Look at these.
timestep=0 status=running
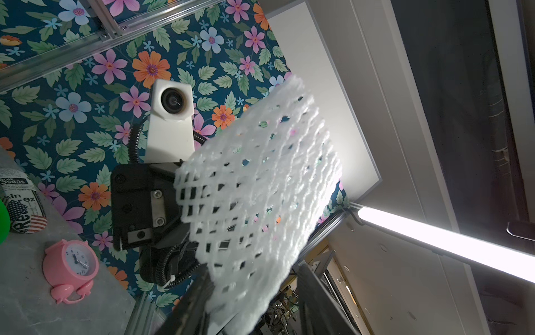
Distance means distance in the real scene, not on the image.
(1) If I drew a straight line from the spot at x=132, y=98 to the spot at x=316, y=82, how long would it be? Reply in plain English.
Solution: Straight-line distance, the spot at x=132, y=98 to the spot at x=316, y=82: 75.7 cm.
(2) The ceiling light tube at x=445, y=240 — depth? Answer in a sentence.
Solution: Relative to the camera, the ceiling light tube at x=445, y=240 sits at a depth of 55.7 cm.
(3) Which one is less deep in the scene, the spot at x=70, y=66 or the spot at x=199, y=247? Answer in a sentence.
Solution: From the camera's viewpoint, the closer of the spot at x=70, y=66 and the spot at x=199, y=247 is the spot at x=199, y=247.
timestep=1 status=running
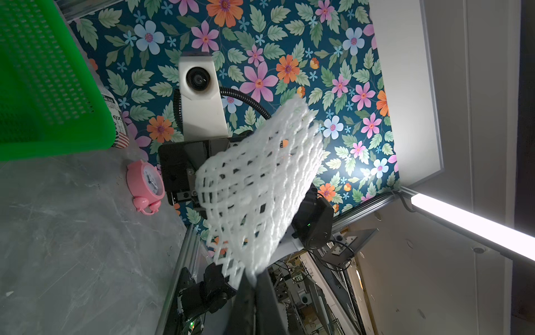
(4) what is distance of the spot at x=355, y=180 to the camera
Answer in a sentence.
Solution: Relative to the camera, the spot at x=355, y=180 sits at a depth of 85.2 cm.
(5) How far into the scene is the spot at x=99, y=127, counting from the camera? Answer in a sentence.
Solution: As far as I can tell, the spot at x=99, y=127 is 33.2 cm from the camera.
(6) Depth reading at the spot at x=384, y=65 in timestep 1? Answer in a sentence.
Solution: The spot at x=384, y=65 in timestep 1 has a depth from the camera of 75.5 cm.
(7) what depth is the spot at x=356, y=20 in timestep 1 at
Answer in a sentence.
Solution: The spot at x=356, y=20 in timestep 1 lies at roughly 67.2 cm from the camera.
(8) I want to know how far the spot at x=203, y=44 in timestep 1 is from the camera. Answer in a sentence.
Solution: The spot at x=203, y=44 in timestep 1 has a depth from the camera of 61.5 cm.
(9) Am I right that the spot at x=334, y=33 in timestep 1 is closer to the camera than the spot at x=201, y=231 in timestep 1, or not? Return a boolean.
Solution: true
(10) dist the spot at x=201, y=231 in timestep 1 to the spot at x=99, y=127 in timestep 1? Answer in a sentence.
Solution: The spot at x=201, y=231 in timestep 1 and the spot at x=99, y=127 in timestep 1 are 56.6 cm apart.
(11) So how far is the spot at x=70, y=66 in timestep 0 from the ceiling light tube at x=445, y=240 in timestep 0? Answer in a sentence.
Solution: Between the spot at x=70, y=66 in timestep 0 and the ceiling light tube at x=445, y=240 in timestep 0, the distance is 123.8 cm.
